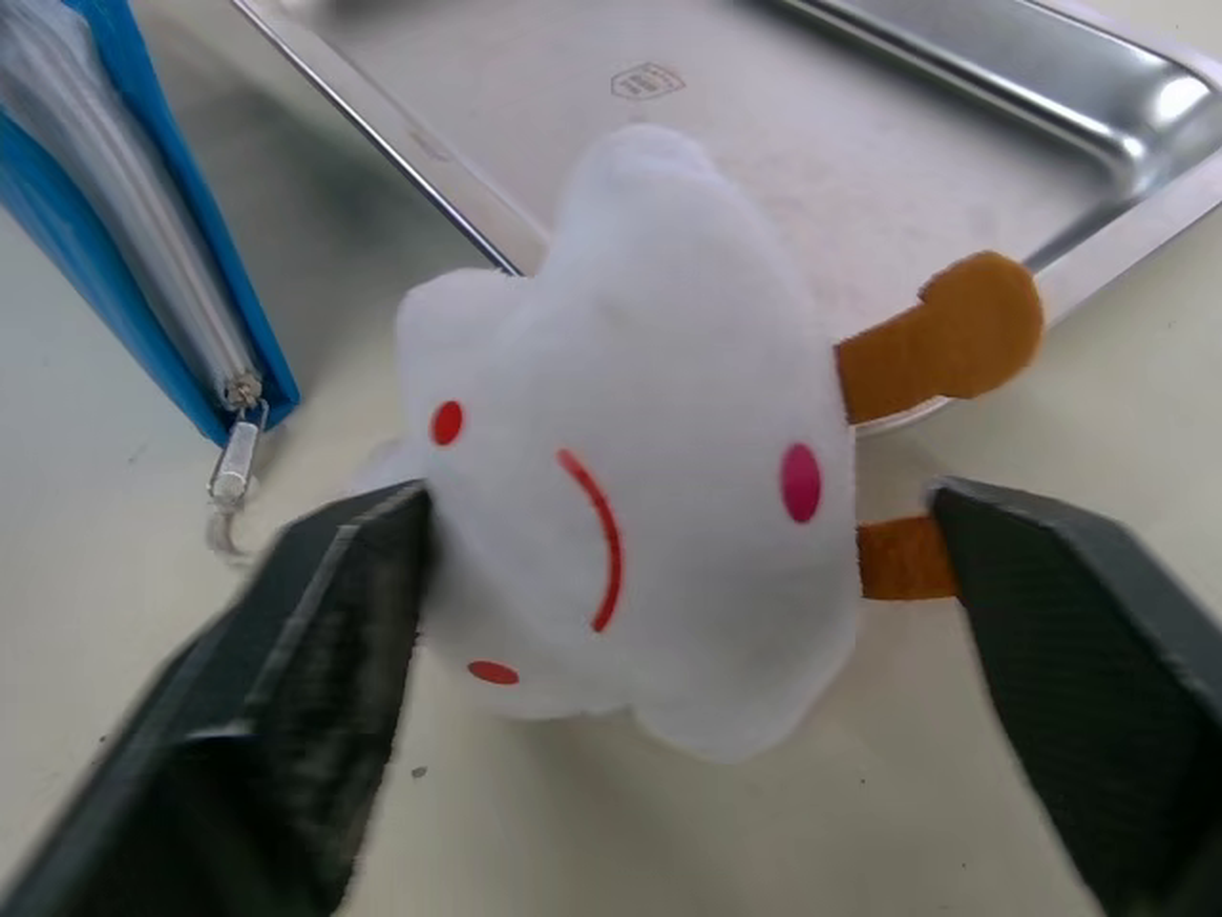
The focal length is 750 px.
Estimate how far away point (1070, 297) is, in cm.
15.2
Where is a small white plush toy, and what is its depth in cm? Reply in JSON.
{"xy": [631, 447], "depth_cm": 8.4}
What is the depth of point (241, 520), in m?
0.149
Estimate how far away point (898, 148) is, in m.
0.240
